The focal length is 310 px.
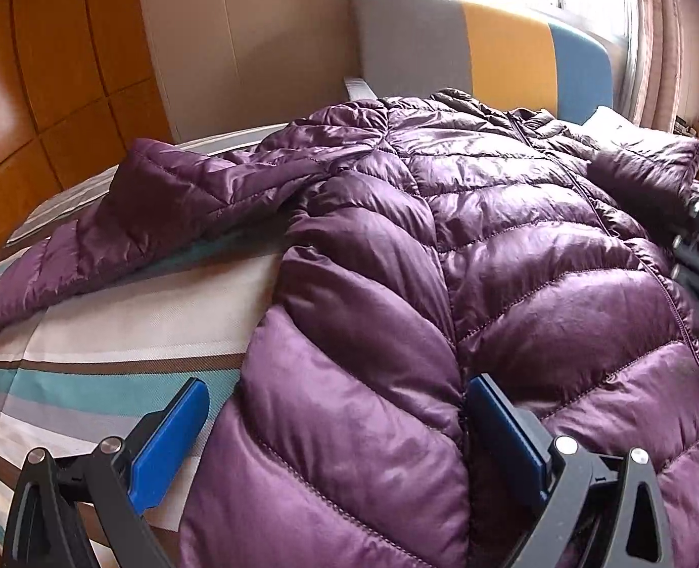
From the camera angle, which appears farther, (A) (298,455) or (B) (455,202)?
(B) (455,202)

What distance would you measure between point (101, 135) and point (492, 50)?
4.498ft

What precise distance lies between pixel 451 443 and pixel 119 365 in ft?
0.563

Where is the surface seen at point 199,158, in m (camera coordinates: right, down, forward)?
(-0.107, -0.092, 0.194)

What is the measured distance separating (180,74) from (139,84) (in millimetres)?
210

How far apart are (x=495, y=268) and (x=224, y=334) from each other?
0.135m

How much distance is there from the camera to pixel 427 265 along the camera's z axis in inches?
5.19

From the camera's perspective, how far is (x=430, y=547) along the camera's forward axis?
0.060m

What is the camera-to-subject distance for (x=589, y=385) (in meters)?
0.081

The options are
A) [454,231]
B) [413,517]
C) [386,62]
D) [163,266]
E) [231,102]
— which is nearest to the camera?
[413,517]

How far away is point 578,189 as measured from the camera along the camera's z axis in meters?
0.191

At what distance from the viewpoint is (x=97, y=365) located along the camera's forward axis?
0.450 ft

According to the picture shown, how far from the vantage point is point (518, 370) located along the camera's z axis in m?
0.098

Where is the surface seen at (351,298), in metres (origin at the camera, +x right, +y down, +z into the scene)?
(0.001, 0.005, 0.116)

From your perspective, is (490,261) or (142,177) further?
(142,177)

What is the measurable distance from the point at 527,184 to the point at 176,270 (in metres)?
0.256

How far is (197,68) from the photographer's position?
1010 millimetres

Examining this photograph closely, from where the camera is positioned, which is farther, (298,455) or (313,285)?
(313,285)

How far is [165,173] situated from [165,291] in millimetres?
87

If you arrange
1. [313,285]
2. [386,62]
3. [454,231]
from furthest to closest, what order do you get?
[386,62] > [454,231] > [313,285]

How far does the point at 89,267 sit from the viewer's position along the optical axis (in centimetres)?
17.3

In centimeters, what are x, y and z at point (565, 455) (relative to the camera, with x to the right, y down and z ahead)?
(5.8, 4.4, 5.8)

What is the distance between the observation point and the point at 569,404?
0.080 meters
